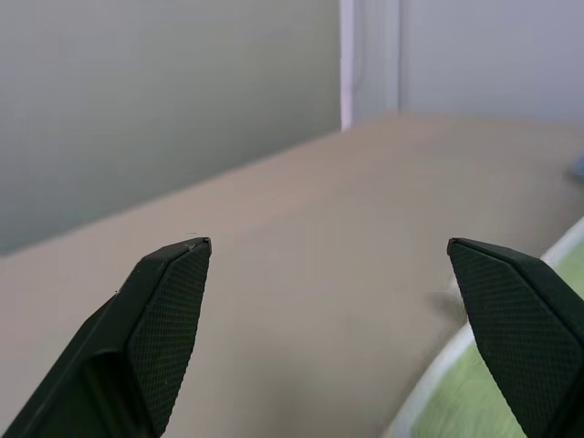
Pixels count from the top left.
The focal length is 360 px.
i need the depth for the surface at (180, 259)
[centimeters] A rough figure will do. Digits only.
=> 8
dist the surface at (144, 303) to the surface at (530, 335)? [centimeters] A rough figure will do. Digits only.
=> 7
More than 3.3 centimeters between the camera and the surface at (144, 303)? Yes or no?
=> yes
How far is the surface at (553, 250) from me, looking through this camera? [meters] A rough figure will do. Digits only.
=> 0.28
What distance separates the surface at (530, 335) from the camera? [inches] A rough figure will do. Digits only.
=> 3
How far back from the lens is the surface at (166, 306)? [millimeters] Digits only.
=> 70
